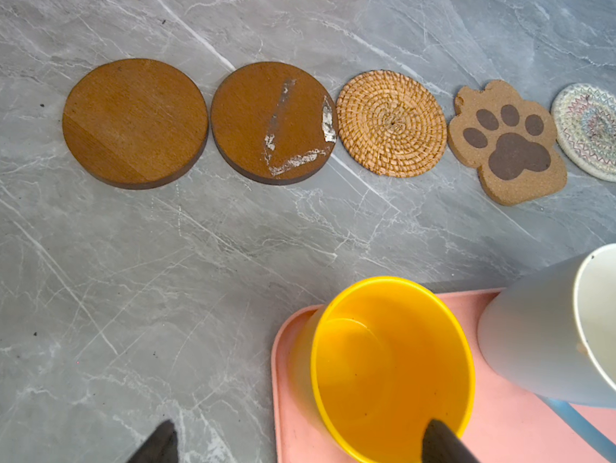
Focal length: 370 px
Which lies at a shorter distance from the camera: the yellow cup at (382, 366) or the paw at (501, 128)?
the yellow cup
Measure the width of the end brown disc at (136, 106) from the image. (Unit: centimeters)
10.8cm
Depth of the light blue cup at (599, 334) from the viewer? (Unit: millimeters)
247mm
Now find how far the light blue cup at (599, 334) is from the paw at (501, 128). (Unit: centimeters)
18.9cm
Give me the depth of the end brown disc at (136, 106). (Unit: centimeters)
29.5cm
